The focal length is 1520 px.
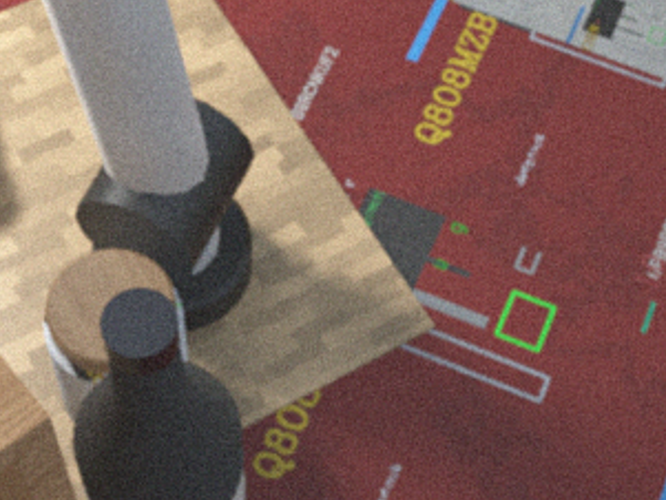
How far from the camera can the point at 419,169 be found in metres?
0.98

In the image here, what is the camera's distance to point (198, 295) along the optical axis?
0.89 metres

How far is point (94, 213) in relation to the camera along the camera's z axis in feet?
2.71

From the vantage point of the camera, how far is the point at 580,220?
0.97m

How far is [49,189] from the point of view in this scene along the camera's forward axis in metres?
0.96

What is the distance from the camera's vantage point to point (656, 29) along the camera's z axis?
6.879 feet

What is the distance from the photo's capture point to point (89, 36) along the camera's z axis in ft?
2.30

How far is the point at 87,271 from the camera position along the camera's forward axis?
31.59 inches

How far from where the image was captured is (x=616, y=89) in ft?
3.33
